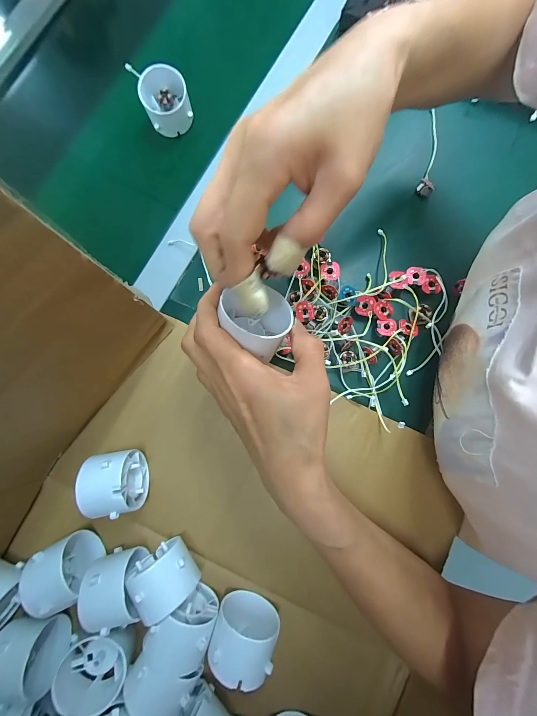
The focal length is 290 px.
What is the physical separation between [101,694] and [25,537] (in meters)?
0.138

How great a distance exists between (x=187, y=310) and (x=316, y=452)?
20.5 cm

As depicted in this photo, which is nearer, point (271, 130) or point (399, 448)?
point (271, 130)

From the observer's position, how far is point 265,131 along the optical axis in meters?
0.117

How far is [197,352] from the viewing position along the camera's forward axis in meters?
0.180

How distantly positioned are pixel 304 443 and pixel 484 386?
0.121 meters

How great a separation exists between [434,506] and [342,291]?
22.0 centimetres

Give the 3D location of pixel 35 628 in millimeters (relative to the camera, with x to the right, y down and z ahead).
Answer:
(-180, 208, 215)

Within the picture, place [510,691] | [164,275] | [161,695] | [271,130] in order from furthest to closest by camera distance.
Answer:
[164,275] > [161,695] > [510,691] > [271,130]

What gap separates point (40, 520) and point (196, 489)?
0.146 metres

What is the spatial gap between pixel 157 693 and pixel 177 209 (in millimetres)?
428

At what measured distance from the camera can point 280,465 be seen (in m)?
0.171

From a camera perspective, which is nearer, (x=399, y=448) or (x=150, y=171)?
(x=399, y=448)

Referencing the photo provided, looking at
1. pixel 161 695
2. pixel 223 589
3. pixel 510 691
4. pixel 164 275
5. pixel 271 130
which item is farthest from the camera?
pixel 164 275

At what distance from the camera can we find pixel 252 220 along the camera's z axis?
12.7cm

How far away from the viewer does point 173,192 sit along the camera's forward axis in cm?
33.8

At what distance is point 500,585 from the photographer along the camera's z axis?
0.216 m

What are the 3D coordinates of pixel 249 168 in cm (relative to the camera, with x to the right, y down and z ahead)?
(-0.8, -7.8, 12.0)

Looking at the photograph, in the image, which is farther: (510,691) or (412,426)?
(412,426)

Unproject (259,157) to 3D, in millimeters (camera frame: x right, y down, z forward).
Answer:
(-4, -81, 118)

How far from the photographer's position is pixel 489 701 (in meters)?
0.140

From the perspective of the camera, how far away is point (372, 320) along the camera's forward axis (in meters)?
0.288

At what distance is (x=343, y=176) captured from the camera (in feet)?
0.437
